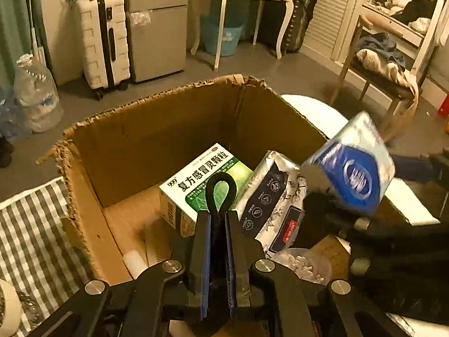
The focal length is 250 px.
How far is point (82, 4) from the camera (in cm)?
100.0
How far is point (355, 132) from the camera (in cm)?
13.4
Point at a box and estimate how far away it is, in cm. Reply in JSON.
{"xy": [181, 191], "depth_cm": 24.2}
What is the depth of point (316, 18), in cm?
193.6
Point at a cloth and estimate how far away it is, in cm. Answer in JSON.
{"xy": [382, 44], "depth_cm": 117.1}
